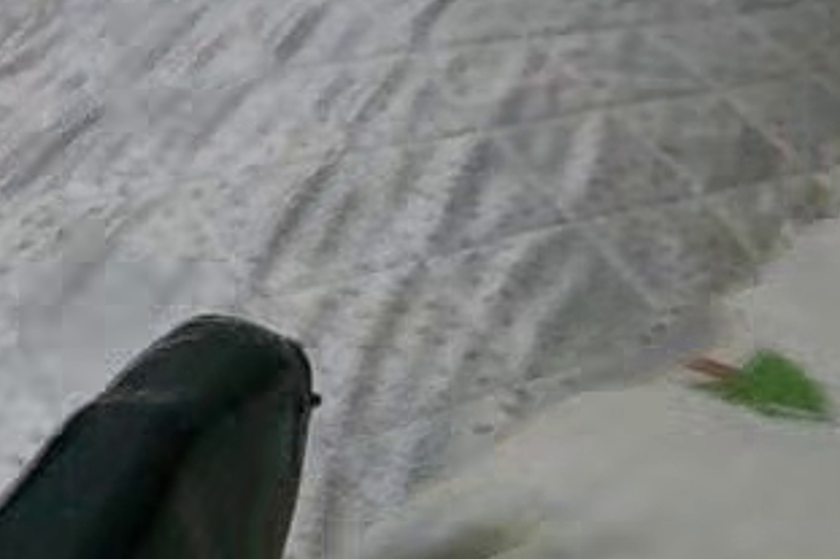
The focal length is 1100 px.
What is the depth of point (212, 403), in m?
0.08
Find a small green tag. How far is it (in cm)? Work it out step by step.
Location: (771, 384)
Edge pixels: (705, 377), (826, 390)
Apparent span = √((826 − 705)² + (390 − 377)²) = 122 px
Actual span ≈ 4.1 cm
Depth = focal length × actual span / apparent span = 1100 × 4.1 / 122 = 37.0 cm
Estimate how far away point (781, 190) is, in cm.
69.7
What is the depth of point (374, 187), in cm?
61.7
